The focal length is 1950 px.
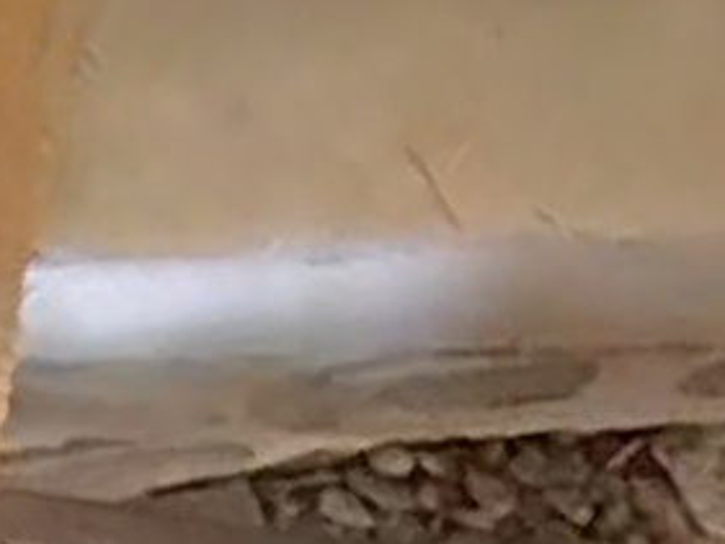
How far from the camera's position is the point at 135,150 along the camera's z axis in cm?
50.3

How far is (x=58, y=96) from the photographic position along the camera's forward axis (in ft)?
1.637

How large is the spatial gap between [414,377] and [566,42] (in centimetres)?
11.5

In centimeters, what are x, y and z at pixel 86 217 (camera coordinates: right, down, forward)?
(-7.0, -1.4, 49.1)

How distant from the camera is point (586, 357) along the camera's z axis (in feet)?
1.929

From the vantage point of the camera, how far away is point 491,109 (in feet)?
1.726

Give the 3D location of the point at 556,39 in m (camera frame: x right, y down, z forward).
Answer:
(0.053, -0.064, 0.538)

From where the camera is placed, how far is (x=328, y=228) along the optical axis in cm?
50.8

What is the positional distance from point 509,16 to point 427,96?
3.5 centimetres

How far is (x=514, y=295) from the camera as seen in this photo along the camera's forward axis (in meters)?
0.537

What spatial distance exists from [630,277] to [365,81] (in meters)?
0.089

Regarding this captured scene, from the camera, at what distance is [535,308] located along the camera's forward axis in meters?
0.547

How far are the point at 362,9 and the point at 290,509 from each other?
219 millimetres

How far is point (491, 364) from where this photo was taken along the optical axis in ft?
1.915

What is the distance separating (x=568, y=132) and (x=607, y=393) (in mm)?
127

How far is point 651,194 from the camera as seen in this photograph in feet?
1.738

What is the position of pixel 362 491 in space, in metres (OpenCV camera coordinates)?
(0.000, 0.077, 0.702)
